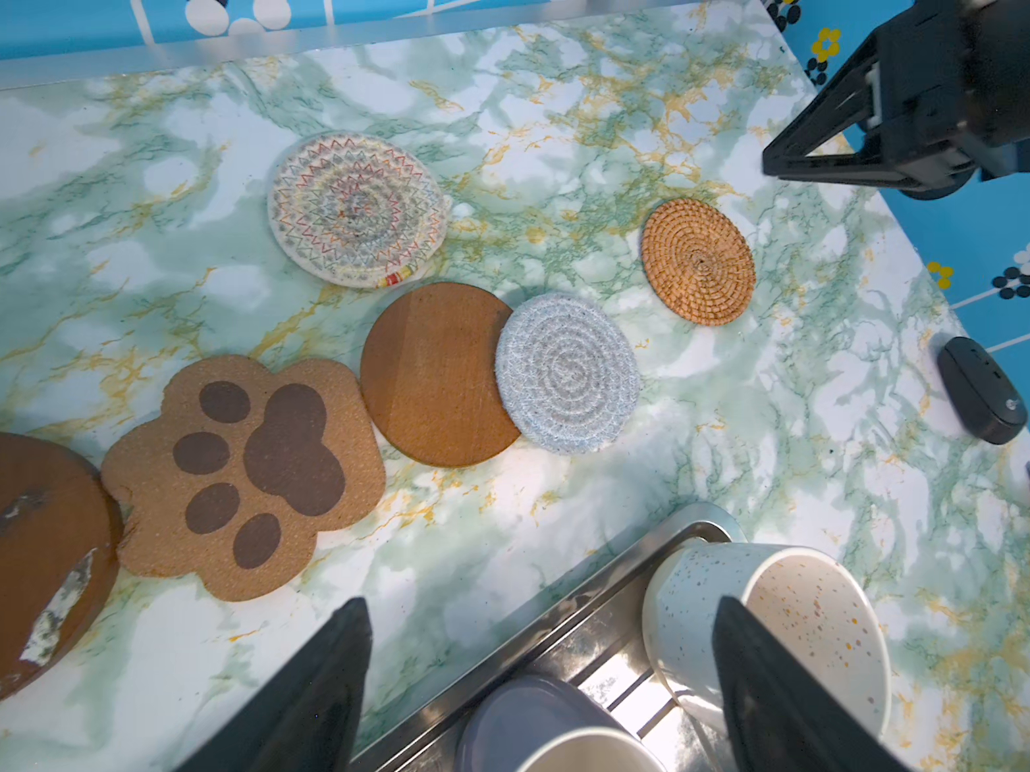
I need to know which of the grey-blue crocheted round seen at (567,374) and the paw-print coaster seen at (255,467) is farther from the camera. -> The grey-blue crocheted round.
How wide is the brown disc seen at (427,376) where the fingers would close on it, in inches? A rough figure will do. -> 3 inches.
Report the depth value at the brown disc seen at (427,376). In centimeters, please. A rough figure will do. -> 27 centimeters.
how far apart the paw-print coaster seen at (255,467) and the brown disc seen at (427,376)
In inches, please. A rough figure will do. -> 4 inches.
